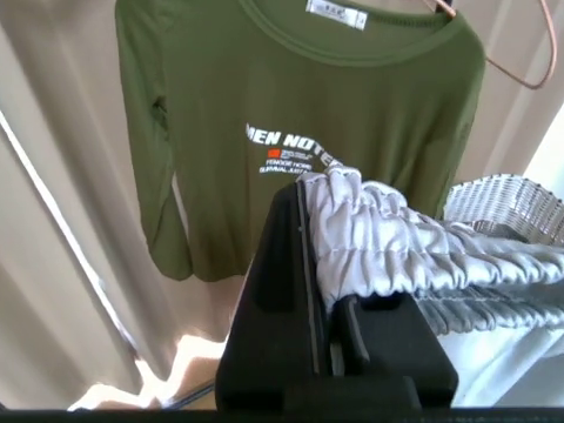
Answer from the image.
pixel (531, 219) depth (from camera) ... 40.5 in.
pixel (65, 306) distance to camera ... 30.5 in.
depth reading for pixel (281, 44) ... 16.6 in.
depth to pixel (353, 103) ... 17.3 in.
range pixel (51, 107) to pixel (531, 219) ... 44.0 in.
